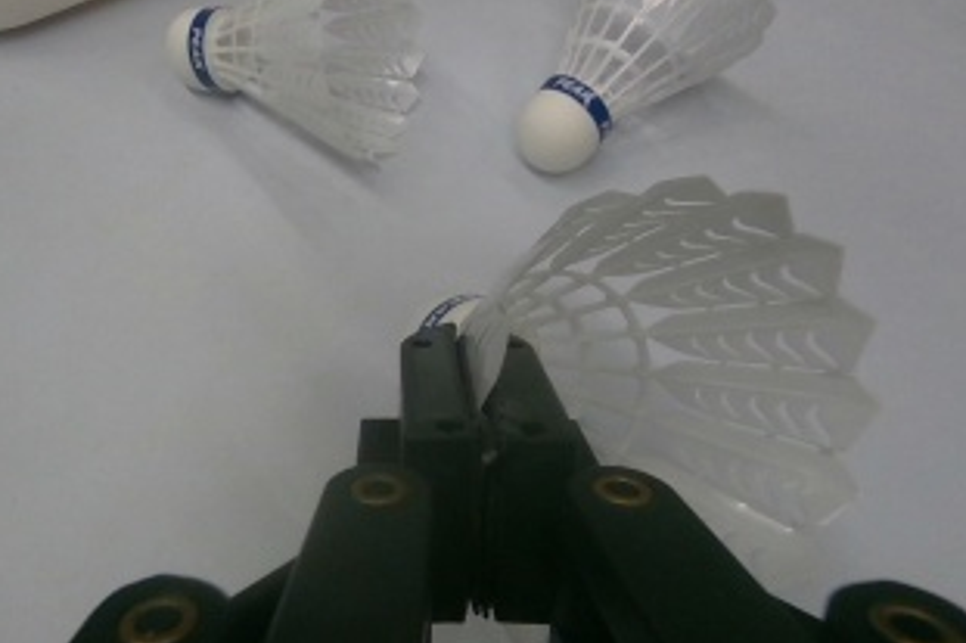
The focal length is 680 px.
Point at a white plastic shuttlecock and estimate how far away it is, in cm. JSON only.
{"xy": [309, 48], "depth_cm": 18.0}
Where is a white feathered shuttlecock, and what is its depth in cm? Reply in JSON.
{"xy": [672, 302], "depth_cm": 14.4}
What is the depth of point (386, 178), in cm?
21.7
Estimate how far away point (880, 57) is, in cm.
25.2
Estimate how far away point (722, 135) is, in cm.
23.1
